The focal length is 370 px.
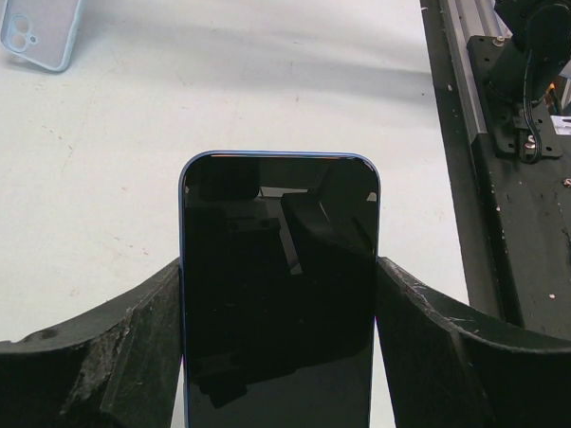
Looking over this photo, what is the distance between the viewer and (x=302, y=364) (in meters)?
0.136

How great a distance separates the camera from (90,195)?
1.176ft

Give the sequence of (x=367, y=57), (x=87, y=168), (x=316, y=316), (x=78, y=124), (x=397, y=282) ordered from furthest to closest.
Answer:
(x=367, y=57) → (x=78, y=124) → (x=87, y=168) → (x=316, y=316) → (x=397, y=282)

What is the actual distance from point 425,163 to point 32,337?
14.99 inches

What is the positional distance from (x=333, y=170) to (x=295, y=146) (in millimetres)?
267

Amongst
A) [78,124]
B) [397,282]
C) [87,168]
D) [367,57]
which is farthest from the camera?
[367,57]

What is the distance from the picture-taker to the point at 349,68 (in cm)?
46.5

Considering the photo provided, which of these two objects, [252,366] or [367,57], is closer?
[252,366]

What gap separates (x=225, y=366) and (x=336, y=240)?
61mm

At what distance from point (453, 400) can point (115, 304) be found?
84mm

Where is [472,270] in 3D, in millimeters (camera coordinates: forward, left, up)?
(329, -168, -51)

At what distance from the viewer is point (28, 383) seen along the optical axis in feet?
0.169

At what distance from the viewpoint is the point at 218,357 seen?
0.431ft

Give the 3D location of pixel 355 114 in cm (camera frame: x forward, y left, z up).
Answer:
(42.3, -8.0, 11.4)

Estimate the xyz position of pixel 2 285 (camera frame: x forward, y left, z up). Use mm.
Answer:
(310, 239, -60)

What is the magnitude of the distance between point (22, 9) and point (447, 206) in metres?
0.527

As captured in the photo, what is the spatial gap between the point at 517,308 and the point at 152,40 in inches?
20.16

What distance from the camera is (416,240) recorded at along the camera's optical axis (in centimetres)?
34.1

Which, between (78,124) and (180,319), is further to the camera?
(78,124)

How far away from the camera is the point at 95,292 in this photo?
30.9cm

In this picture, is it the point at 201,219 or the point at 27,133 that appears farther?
the point at 27,133

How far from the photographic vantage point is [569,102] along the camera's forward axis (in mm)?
440

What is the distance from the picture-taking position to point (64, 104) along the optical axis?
0.421 m
